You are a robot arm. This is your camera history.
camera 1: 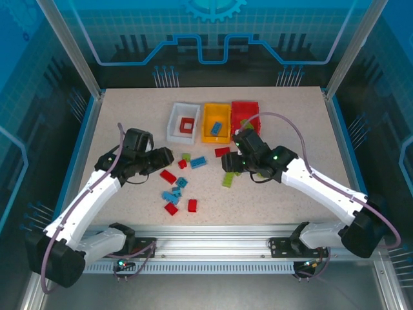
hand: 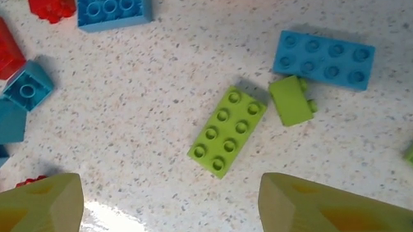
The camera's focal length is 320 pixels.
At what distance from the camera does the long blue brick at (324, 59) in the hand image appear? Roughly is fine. ~227 mm
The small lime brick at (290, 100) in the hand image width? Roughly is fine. ~21 mm
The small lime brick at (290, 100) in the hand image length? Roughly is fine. ~32 mm
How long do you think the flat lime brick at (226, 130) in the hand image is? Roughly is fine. ~64 mm
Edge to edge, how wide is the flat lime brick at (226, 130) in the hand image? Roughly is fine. ~31 mm
